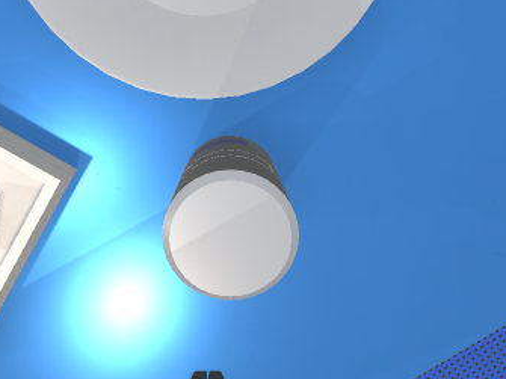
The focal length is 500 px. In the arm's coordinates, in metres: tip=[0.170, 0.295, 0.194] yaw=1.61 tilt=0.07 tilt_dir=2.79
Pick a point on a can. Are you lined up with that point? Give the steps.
Can: pixel (230, 221)
Where the gripper would land: (217, 245)
Error right in the image ≈ 0.006 m
Error up in the image ≈ 0.012 m
Image right, in the arm's axes = (cos(yaw), sin(yaw)) = (cos(1.61), sin(1.61)) = (-0.039, 0.999)
Image up, in the arm's axes = (-sin(yaw), cos(yaw)) = (-0.999, -0.039)
Move = error right · image right + error up · image up = 0.006 · (-0.039, 0.999) + 0.012 · (-0.999, -0.039) = (-0.012, 0.006) m
Target = tip + move = (0.170, 0.295) + (-0.012, 0.006) = (0.158, 0.301) m
Distance to move = √((-0.012)² + 0.006²) = 0.013 m
Lined up (within 0.02 m)? 0.013 < 0.02, so yes
